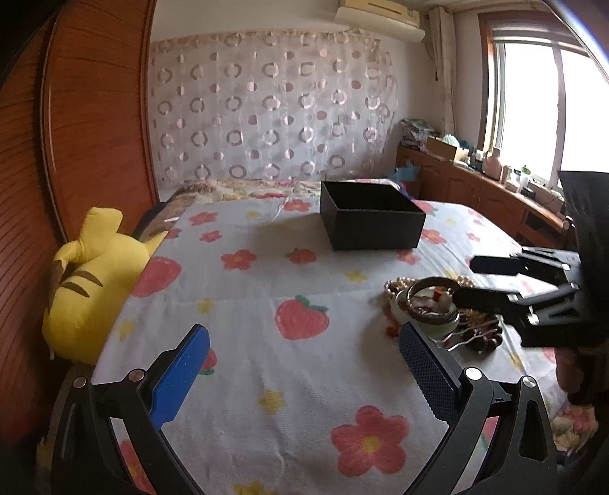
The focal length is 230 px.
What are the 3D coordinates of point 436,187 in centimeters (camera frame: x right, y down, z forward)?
(109.3, -59.0, 164.5)

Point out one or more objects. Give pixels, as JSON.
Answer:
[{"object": "yellow plush toy", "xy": [87, 281]}, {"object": "wooden wardrobe", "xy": [75, 114]}]

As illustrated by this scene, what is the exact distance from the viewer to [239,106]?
163.9cm

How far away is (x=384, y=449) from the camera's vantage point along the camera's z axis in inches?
4.30

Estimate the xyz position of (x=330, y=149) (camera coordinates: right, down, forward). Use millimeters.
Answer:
(246, -1025, 2006)

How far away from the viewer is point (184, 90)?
143.1cm

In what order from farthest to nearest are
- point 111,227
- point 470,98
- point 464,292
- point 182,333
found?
1. point 470,98
2. point 111,227
3. point 182,333
4. point 464,292

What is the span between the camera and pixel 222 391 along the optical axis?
0.473ft

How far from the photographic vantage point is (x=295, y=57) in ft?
4.772

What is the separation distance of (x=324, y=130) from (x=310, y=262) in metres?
2.009

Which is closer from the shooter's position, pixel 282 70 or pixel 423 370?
pixel 423 370

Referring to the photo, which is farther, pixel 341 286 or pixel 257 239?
pixel 257 239

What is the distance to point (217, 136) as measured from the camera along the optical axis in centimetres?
175.3

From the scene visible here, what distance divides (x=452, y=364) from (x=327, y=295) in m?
0.169

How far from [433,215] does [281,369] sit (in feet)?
1.382

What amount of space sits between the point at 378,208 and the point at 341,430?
35.2 centimetres

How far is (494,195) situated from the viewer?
1.094 meters

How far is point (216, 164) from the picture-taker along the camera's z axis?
190.1cm
